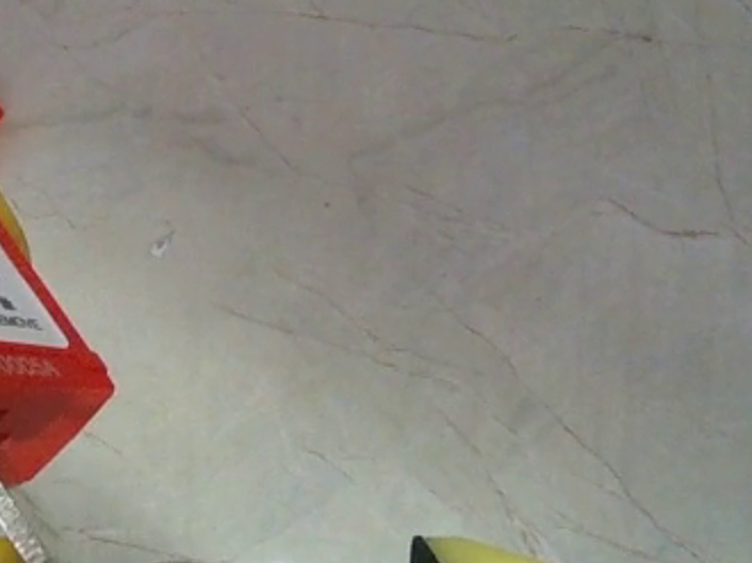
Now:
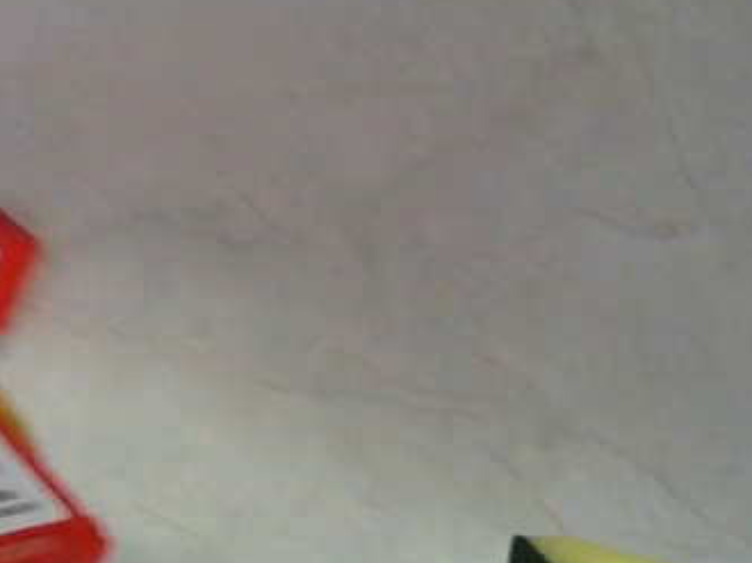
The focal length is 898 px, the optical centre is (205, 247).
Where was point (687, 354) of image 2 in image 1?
[677, 359]
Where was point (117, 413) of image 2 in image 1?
hidden
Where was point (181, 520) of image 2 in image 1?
[100, 432]
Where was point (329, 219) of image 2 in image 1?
[331, 151]
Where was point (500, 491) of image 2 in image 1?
[452, 460]
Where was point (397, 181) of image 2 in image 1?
[414, 125]
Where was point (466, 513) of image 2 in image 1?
[411, 477]
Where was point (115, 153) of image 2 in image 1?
[106, 34]
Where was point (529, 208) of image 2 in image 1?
[548, 181]
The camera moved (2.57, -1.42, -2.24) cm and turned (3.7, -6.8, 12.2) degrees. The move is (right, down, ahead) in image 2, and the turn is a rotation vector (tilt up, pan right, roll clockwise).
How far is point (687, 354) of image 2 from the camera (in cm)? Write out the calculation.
Same point in image 1: (677, 359)
Lens distortion: small
With the camera's turn undone = (677, 359) rotated by (-3.7, 6.8, -12.2) degrees = (847, 306)
Parallax in x = 847 - 687 = 160 px
Pixels from centre = 847 - 205 = 642 px
Depth = (focal length * move right - pixels from centre * move ahead) / parallax = (898 * 2.57 - 642 * (-2.24)) / 160 = (2307.86 - (-1438.08)) / 160 = 3745.94 / 160 = 23.4 cm
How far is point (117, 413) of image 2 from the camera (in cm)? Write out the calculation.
Same point in image 1: hidden, so can't triangulate
Depth by eye ~ 34.9 cm
